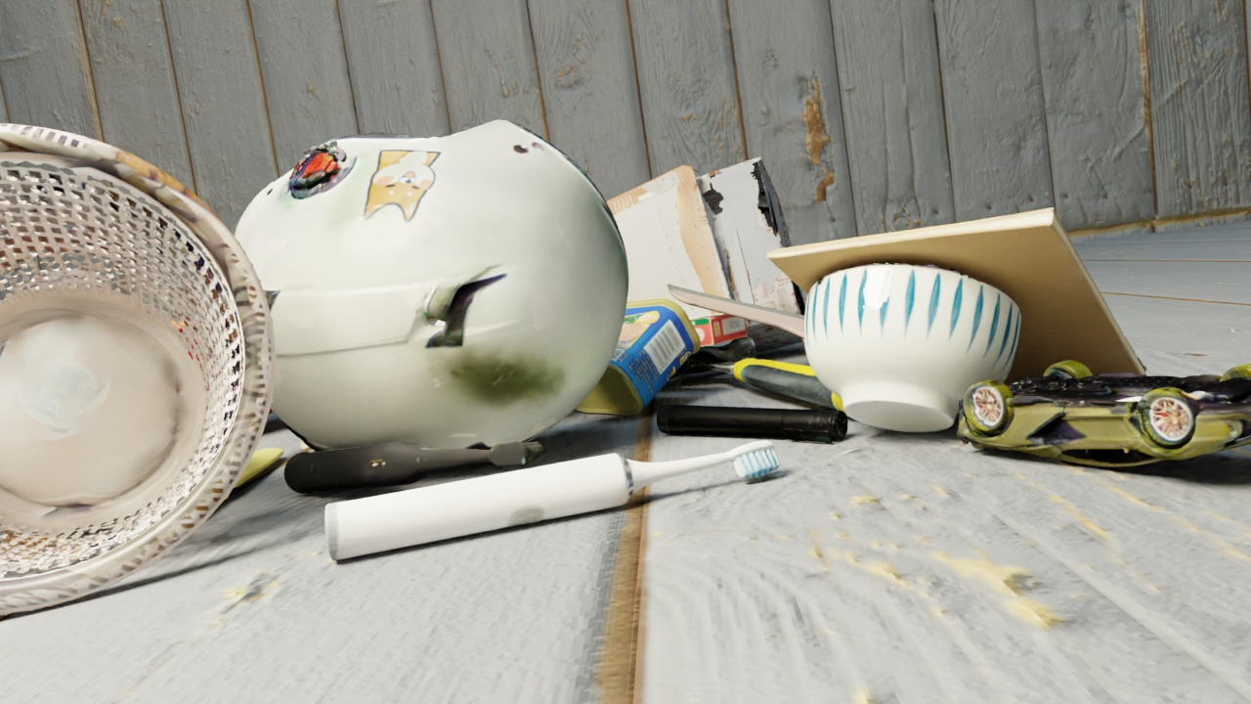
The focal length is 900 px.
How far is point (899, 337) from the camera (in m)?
0.466
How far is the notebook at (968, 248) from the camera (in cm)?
52.4
